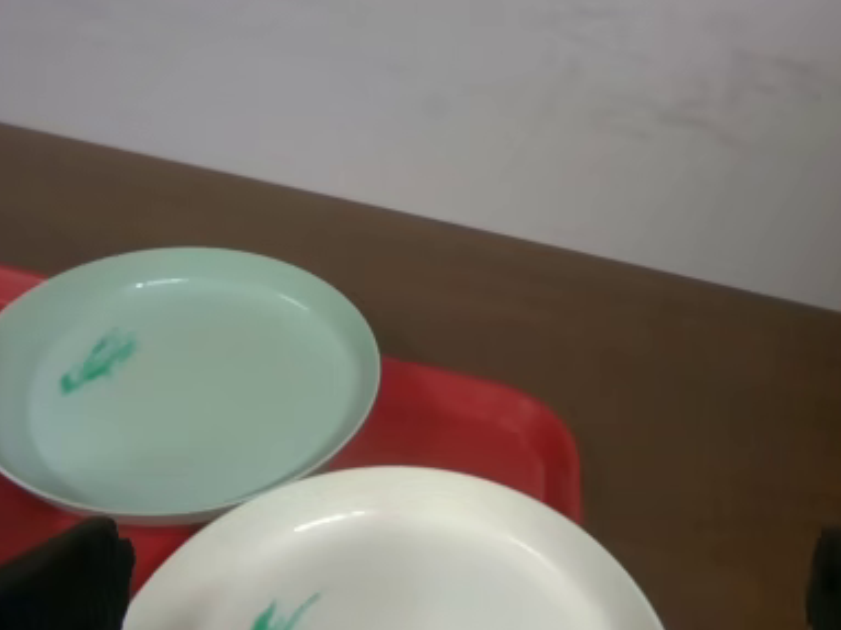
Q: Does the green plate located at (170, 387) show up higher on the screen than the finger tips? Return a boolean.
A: true
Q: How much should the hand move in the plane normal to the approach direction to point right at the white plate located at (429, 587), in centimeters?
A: 1.4 cm to the left, 15.0 cm down
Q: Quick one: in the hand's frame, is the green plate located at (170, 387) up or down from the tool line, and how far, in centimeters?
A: 11.9 cm down
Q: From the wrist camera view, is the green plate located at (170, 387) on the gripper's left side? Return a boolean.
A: true
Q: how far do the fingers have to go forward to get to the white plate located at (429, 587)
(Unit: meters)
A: ~0.137 m
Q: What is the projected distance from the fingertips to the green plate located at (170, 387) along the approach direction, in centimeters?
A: ~23.6 cm
